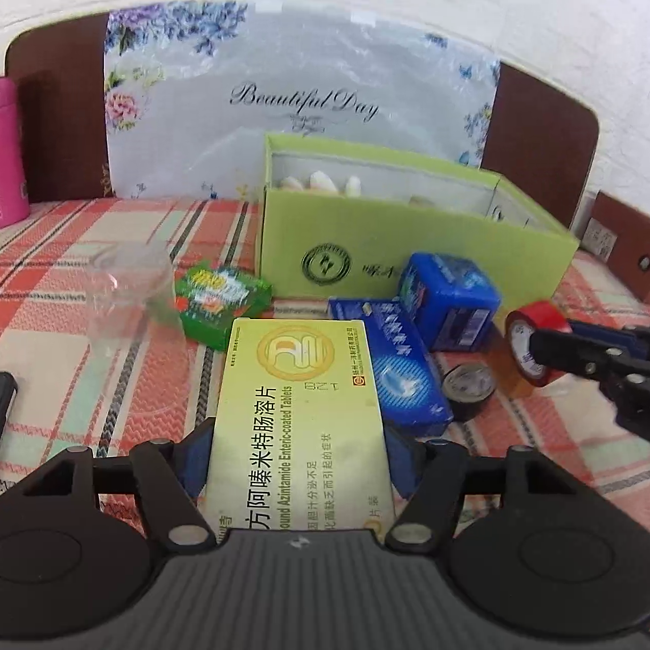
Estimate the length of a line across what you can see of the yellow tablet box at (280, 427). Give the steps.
True size ≈ 6.1 cm
Edges: (214, 427), (383, 427)
Size in the image = 383 − 214 = 169 px
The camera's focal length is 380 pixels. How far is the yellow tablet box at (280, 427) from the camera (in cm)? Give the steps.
Distance = focal length × true size ÷ size in the image = 380 × 6.1 ÷ 169 = 13.7 cm
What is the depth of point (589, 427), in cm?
21.9
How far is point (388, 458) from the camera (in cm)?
12.2
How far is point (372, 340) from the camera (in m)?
0.239
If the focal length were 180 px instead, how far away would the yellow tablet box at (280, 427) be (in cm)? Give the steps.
Distance = focal length × true size ÷ size in the image = 180 × 6.1 ÷ 169 = 6.5 cm
